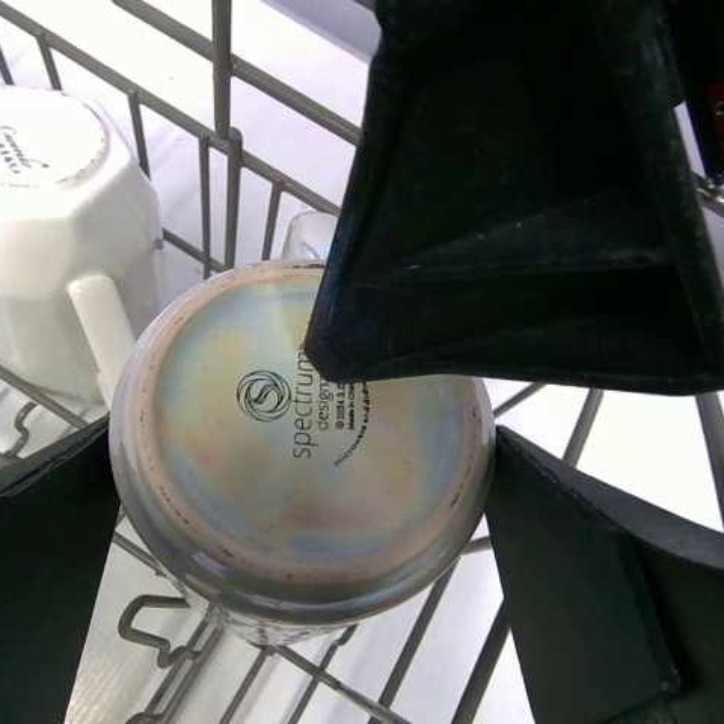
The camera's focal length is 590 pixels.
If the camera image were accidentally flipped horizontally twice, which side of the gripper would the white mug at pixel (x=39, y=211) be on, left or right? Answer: left
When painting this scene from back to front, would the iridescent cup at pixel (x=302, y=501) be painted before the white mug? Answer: no
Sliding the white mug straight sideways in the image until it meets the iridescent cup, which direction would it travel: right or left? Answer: right
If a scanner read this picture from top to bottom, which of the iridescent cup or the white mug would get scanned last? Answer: the iridescent cup
